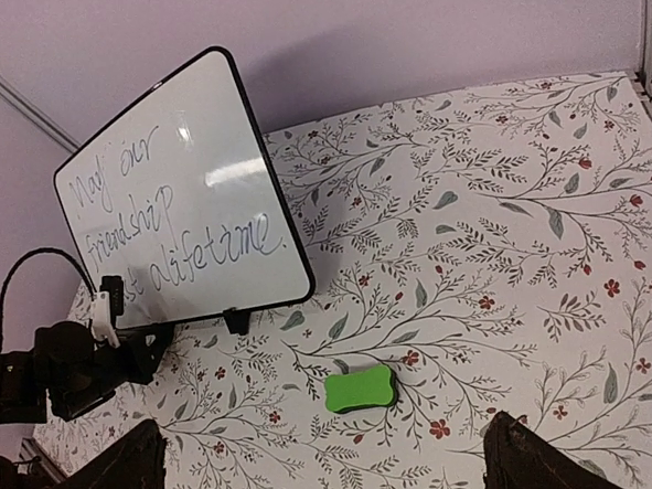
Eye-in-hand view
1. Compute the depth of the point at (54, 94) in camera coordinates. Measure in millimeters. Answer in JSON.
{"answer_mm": 654}
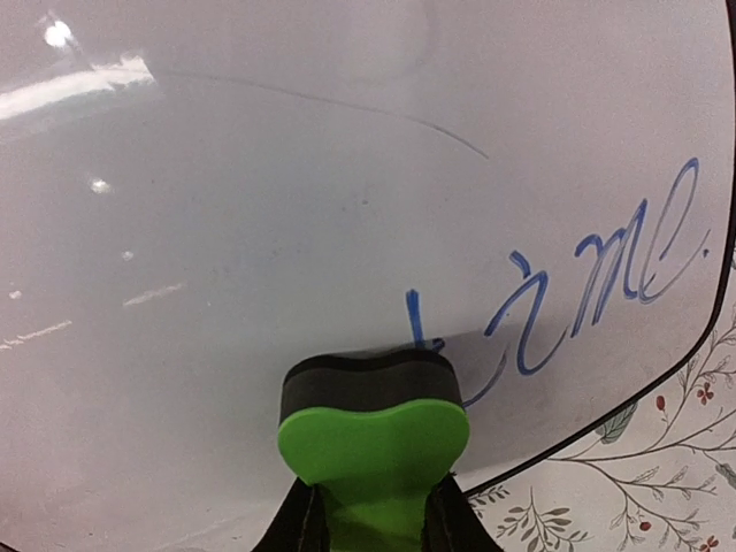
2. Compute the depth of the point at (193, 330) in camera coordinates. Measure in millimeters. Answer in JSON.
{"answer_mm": 78}
